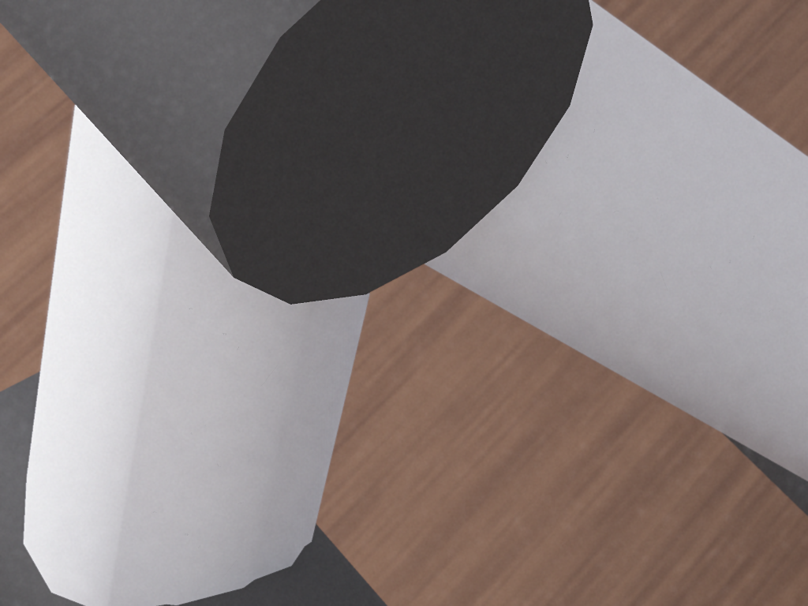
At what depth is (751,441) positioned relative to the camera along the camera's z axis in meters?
0.738

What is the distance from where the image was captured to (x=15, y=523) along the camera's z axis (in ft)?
2.310

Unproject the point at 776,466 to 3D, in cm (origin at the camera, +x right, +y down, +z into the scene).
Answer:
(11.5, 5.1, 80.1)

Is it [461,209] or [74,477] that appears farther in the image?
[74,477]

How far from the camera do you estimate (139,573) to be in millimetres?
671

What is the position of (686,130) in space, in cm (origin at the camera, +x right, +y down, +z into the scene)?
(7.1, -4.3, 65.0)

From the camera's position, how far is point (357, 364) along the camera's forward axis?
3.075 feet

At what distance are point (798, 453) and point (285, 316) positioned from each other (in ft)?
0.626

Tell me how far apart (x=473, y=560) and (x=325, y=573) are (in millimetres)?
189

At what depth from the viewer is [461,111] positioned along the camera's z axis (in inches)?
22.76

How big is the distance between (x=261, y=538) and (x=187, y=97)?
168 millimetres

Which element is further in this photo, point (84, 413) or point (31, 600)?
point (31, 600)

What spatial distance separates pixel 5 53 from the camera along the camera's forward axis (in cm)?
104.6

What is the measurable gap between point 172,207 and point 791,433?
22.7 cm

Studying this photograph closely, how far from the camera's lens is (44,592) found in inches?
27.23

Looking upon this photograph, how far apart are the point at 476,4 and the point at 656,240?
11.3cm

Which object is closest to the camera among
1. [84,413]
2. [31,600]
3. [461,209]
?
[461,209]

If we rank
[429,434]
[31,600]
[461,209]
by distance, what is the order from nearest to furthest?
[461,209], [31,600], [429,434]

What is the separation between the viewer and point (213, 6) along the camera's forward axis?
1.761 feet

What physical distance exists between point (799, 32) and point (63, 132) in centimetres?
30.3

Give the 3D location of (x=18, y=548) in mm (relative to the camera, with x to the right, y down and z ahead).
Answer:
(-104, 66, 700)

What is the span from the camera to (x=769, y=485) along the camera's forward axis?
0.903 meters

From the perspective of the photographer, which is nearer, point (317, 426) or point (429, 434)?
point (317, 426)
